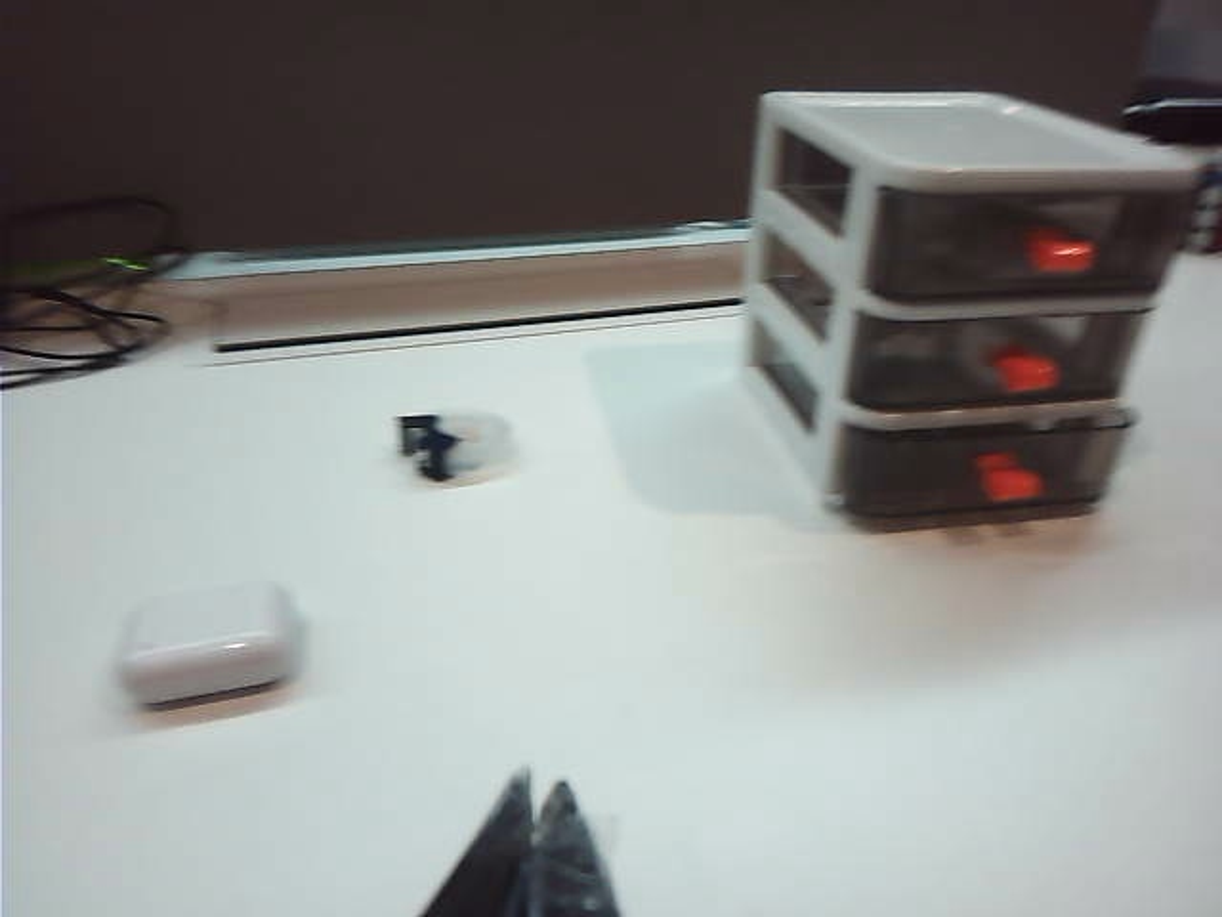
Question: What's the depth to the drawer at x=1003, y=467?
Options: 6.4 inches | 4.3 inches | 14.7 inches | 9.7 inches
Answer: 14.7 inches

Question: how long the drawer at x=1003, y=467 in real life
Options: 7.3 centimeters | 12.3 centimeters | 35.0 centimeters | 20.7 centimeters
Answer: 12.3 centimeters

